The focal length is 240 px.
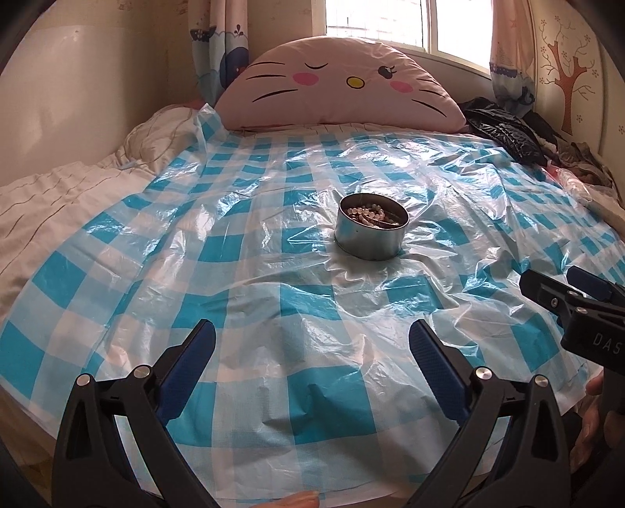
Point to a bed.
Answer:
[47,203]

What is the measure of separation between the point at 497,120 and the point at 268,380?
1.30 m

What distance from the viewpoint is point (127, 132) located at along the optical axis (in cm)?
64.1

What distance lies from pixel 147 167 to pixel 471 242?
2.464 ft

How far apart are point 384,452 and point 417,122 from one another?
1.05 metres

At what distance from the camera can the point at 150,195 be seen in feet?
1.26

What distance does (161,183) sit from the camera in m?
0.43

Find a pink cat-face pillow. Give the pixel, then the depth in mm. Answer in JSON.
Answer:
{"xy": [336, 86], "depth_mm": 774}

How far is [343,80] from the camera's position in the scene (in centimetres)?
76.2

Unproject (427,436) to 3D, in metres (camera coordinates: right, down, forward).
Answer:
(0.075, 0.117, 0.108)

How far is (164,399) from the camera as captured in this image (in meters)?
0.06

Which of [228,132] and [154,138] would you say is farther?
[228,132]

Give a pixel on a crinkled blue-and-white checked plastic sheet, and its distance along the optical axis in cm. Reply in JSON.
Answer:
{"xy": [242, 274], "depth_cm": 27.5}

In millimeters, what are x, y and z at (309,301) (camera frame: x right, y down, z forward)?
(-1, 47, 236)

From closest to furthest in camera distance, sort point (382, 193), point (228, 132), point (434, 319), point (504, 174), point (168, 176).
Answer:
1. point (434, 319)
2. point (382, 193)
3. point (168, 176)
4. point (504, 174)
5. point (228, 132)

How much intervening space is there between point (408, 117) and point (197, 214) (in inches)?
35.03

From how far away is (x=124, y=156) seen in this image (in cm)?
56.3

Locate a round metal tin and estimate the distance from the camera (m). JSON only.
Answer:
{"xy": [371, 238], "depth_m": 0.285}

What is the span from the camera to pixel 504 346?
160 mm

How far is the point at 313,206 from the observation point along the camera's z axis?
379 mm

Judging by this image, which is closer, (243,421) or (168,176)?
(243,421)
